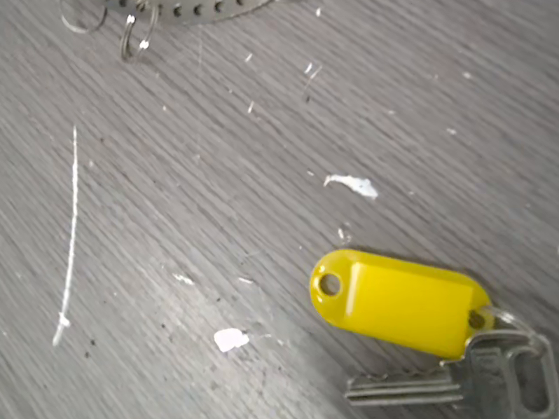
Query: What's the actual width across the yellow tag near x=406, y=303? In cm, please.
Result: ~2 centimeters.
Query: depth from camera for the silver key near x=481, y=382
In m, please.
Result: ~0.13 meters.
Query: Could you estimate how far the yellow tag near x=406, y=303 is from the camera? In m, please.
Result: ~0.13 meters.
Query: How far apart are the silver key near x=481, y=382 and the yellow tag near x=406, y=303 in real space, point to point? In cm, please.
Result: ~3 centimeters.
